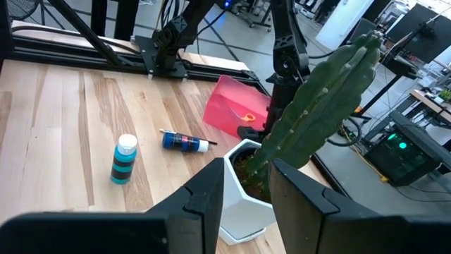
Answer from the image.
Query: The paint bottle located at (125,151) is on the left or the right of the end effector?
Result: left
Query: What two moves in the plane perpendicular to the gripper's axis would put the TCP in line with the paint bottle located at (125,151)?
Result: Left: 0.167 m, then down: 0.104 m
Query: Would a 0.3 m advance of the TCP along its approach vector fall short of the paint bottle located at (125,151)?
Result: No
